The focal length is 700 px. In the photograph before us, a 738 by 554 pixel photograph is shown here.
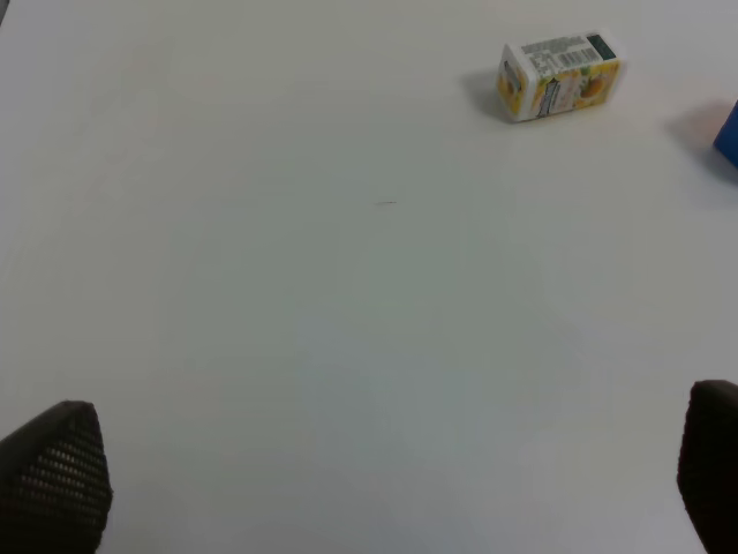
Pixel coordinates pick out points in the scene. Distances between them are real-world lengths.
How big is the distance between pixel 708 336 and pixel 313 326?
0.227 m

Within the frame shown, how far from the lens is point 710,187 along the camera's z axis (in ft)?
1.541

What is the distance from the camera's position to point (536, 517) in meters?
0.348

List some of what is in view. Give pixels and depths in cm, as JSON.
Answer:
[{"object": "small white packet", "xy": [559, 76], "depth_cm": 46.9}]

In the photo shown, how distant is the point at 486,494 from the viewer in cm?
35.4

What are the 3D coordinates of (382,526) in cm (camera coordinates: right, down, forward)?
(0.5, 12.1, 34.5)

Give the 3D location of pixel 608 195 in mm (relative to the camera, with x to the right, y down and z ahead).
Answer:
(155, -54, 465)

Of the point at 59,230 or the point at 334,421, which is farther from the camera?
the point at 59,230

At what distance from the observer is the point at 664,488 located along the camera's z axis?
35.7cm

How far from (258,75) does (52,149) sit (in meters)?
0.154

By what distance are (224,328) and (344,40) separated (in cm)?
26.5

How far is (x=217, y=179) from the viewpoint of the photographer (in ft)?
1.546

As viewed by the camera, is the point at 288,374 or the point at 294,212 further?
the point at 294,212

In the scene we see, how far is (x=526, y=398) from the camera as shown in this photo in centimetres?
38.4

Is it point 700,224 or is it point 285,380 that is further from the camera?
point 700,224

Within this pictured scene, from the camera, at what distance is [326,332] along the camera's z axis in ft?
1.332

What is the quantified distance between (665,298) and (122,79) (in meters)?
0.406

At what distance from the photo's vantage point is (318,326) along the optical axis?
0.409 meters
